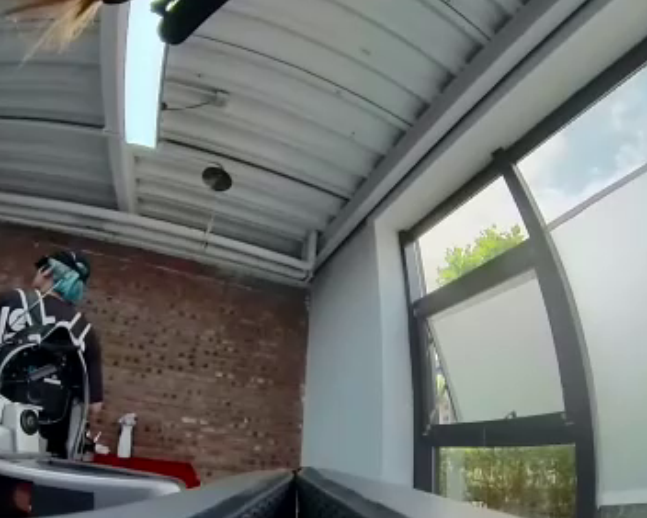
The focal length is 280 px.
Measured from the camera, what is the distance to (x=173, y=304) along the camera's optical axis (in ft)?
7.288

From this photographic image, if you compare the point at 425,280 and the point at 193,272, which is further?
the point at 193,272

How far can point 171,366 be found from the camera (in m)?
1.939

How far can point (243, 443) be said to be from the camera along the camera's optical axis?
6.133 feet

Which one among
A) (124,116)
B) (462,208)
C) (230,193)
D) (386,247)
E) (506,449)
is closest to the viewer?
(506,449)

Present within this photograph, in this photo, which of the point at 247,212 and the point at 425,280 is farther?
the point at 247,212

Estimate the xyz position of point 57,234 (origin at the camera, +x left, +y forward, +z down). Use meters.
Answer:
(2.424, 2.000, -0.384)

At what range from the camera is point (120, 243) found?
2238 mm

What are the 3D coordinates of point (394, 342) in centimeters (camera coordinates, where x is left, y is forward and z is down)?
(-45.4, 167.7, 51.1)

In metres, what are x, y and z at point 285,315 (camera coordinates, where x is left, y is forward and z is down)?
(0.373, 2.701, 0.548)

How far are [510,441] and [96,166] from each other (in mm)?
3372

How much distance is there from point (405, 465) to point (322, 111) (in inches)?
88.54

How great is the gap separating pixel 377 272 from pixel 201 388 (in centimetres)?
166.5

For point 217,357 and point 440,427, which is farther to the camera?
point 217,357

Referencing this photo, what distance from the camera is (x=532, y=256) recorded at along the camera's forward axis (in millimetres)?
1229

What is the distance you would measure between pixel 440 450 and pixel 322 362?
1174 millimetres

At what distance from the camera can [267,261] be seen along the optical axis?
2.544 metres

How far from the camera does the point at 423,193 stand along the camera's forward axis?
194.7 centimetres

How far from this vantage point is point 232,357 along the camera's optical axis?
2.224 metres

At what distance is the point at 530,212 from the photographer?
1302 mm

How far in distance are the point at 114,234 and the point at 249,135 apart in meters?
1.437

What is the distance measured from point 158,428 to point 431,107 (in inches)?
116.47

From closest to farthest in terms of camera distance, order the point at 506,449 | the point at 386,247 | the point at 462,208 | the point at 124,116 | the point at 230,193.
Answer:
the point at 506,449, the point at 124,116, the point at 462,208, the point at 386,247, the point at 230,193
